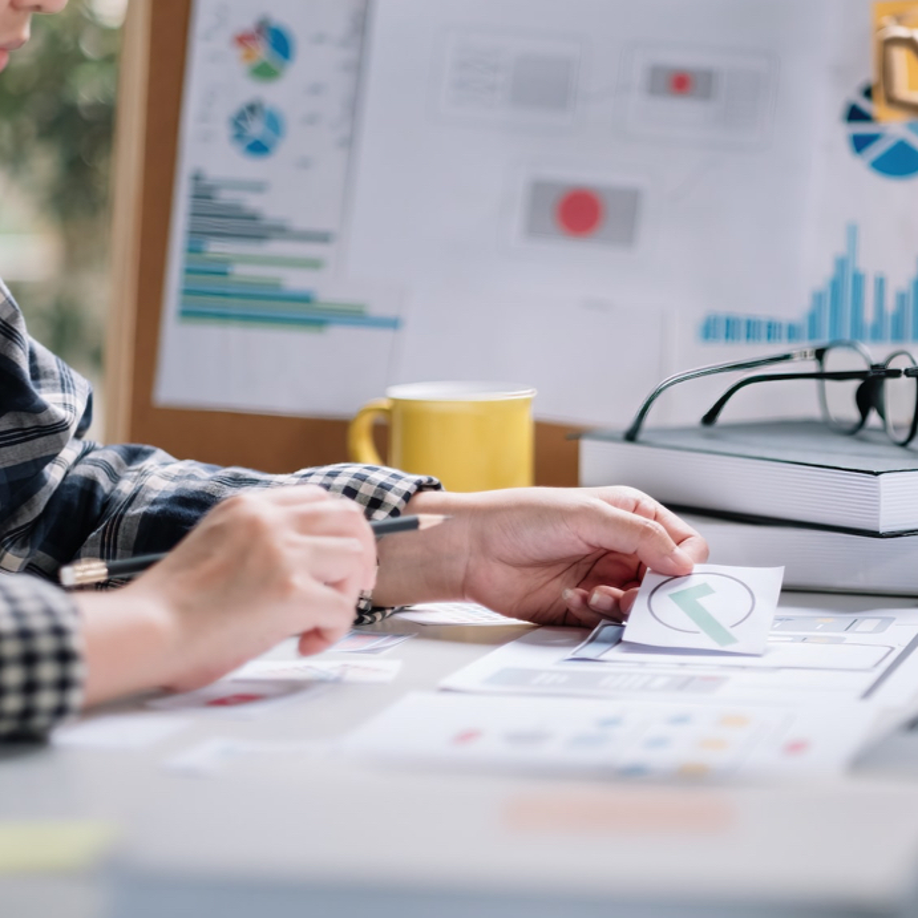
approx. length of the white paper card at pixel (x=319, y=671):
7.0 cm.
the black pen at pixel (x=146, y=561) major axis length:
16.1 cm.
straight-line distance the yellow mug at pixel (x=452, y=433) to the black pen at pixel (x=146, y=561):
29.3 cm.
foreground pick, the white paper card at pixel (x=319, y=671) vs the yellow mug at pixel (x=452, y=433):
The white paper card.
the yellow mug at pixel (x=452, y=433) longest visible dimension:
10.2 cm.
